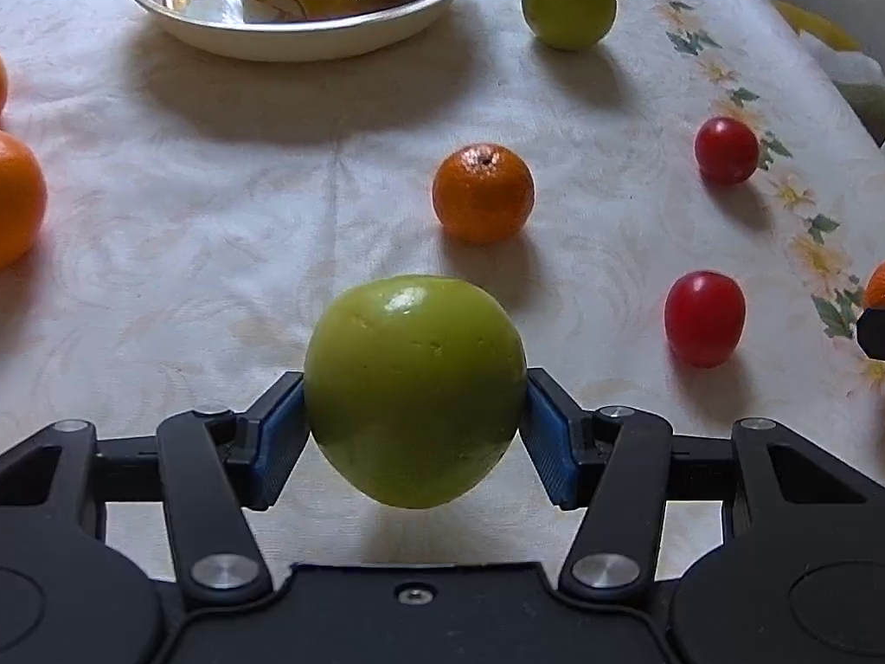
Does the green apple at column 414, row 390 measure less than 3 centimeters from side to side?
A) No
B) Yes
=> A) No
which one closer to camera, the green apple at column 414, row 390 or the tablecloth at column 209, row 189?
A) the tablecloth
B) the green apple
=> B) the green apple
